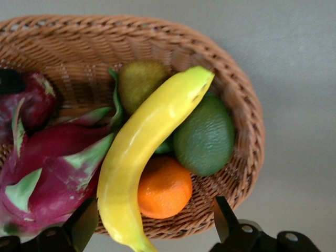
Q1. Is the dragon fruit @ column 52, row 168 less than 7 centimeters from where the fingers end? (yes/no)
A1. no

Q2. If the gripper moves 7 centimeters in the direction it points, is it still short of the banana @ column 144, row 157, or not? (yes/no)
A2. no

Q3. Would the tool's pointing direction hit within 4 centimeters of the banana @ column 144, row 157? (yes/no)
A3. yes

